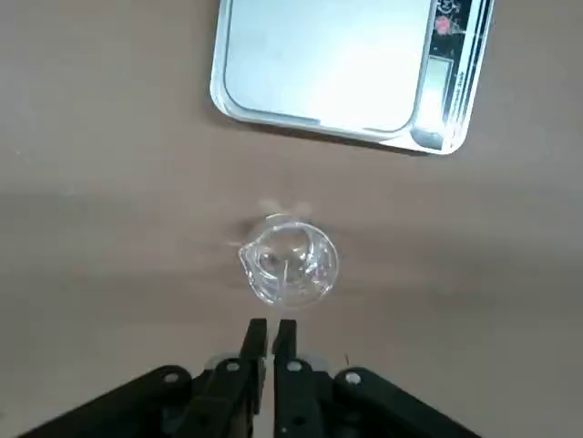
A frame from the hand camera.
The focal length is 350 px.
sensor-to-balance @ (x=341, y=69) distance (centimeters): 24.7
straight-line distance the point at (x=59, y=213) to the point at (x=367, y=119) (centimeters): 24.3
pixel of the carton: not found
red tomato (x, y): no red tomato in view
